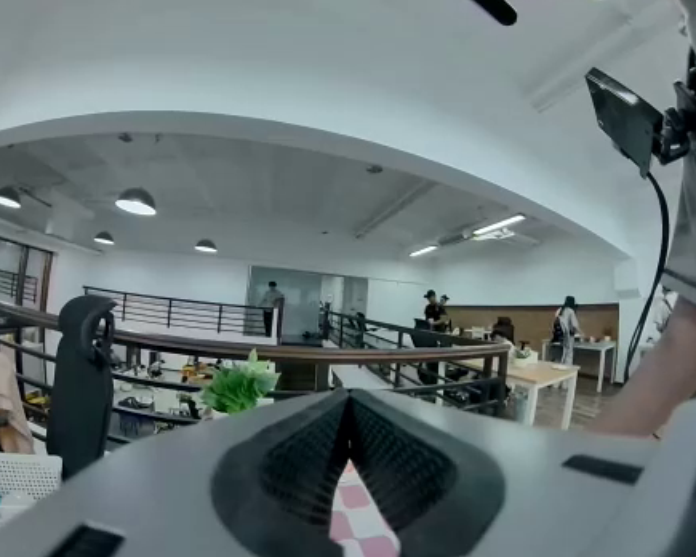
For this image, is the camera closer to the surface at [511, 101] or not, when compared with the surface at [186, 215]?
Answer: yep
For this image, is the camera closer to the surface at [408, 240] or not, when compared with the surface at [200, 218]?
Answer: nope
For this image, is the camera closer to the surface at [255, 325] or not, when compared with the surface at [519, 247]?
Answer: nope
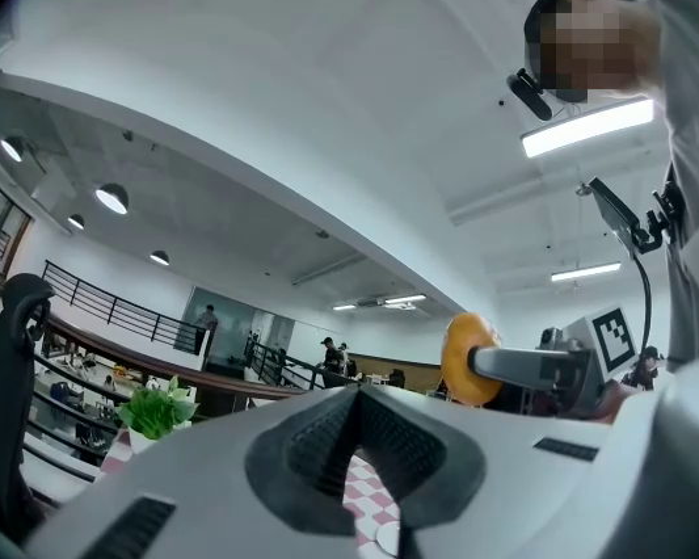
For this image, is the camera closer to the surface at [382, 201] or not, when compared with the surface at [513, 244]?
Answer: yep
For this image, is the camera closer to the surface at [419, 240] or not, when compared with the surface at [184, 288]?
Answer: yep
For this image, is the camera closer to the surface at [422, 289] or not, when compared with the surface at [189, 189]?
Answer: yep
